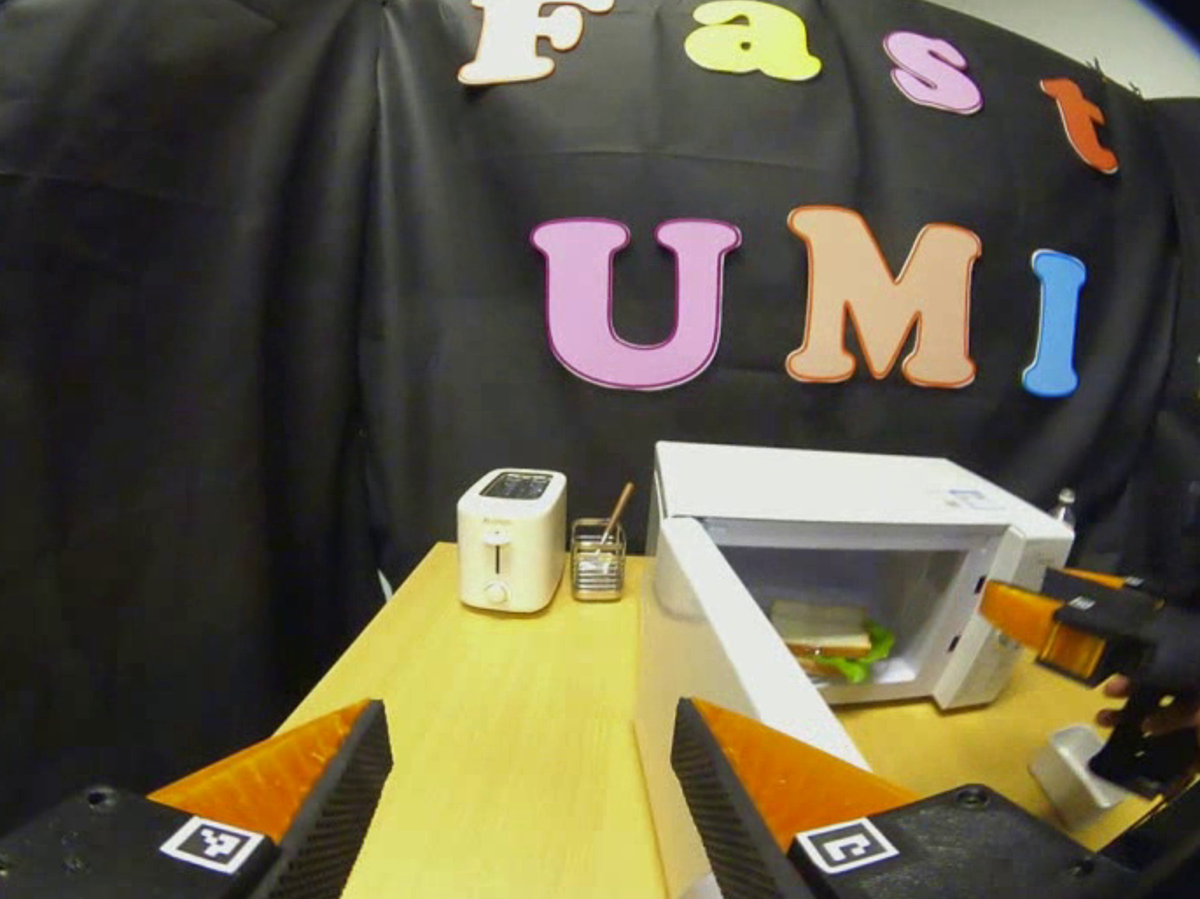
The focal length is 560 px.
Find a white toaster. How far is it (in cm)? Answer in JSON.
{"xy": [516, 499], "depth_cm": 68.2}
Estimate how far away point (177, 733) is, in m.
0.53
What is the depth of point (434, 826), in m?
0.34
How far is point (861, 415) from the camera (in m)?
0.78
